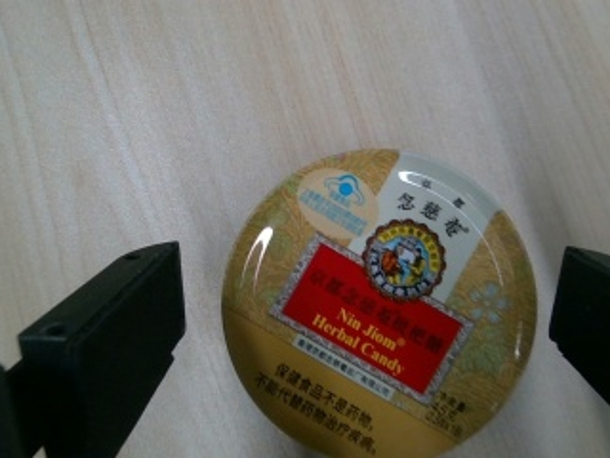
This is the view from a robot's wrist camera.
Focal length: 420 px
depth reading for the candy tin at x=380, y=306 - 9.1 centimetres.
the spot at pixel x=271, y=63 distance to camera - 12.0 centimetres.
more remote of the spot at pixel x=134, y=374 and the spot at pixel x=513, y=415 - The spot at pixel x=513, y=415.
the spot at pixel x=44, y=208 depth from viewpoint - 12.3 centimetres.
viewer distance to the spot at pixel x=189, y=266 - 11.9 centimetres.
distance between the candy tin at x=380, y=306 and the spot at pixel x=513, y=415 - 5.6 centimetres.
